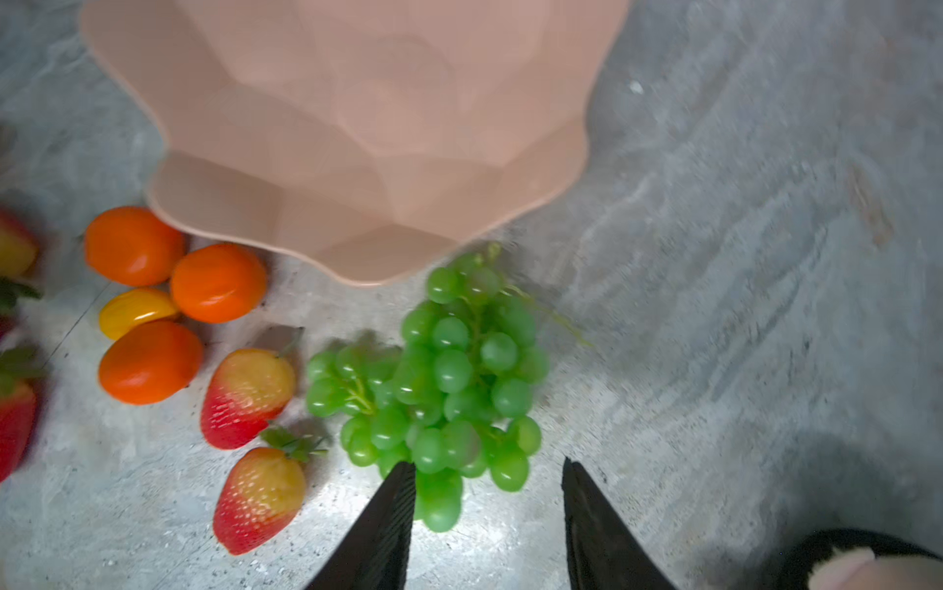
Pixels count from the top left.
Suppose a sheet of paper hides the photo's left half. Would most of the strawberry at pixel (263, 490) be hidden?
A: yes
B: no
A

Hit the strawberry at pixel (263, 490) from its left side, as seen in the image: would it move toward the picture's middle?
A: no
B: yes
B

